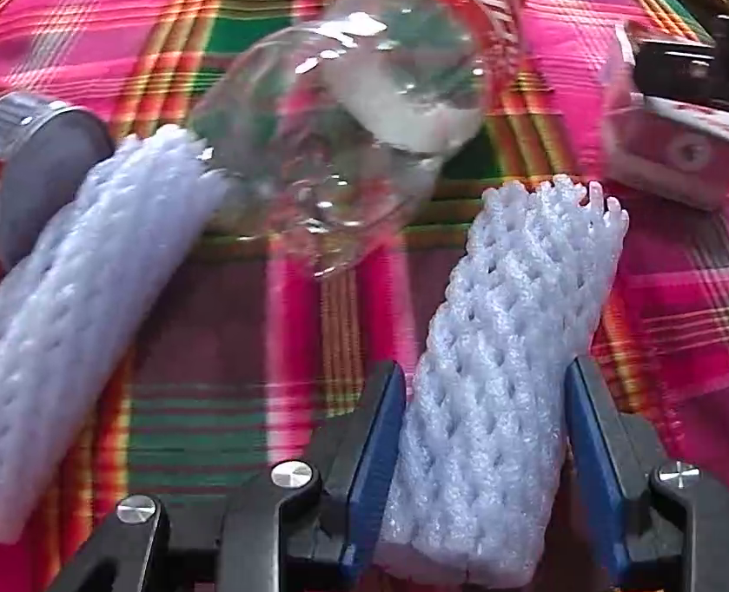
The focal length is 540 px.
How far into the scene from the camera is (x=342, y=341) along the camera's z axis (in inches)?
5.44

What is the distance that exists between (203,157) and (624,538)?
0.400 feet

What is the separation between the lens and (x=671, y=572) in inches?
2.42

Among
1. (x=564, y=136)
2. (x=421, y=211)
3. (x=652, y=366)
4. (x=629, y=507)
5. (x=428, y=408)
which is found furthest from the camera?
(x=564, y=136)

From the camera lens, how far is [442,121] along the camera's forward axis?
133mm

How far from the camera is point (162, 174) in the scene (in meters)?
0.123

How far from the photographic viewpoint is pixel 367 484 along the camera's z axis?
0.086 metres

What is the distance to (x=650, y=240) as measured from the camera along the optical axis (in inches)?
6.25

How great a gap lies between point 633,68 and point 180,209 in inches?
5.28

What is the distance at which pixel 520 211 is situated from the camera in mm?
129

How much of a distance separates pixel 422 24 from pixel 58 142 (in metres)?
0.099

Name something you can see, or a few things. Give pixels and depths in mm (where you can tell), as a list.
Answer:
- empty clear cola bottle [369,99]
- white foam net sleeve [500,359]
- carton [682,151]: 148 mm

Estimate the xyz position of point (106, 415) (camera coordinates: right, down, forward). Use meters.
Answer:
(-0.067, 0.031, 0.123)

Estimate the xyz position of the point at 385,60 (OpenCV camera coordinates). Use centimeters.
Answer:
(0.3, -5.6, 11.9)

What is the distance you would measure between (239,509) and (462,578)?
46 mm

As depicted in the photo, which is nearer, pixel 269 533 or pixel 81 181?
pixel 269 533

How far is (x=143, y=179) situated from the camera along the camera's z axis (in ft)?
0.396

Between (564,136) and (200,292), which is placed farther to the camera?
(564,136)
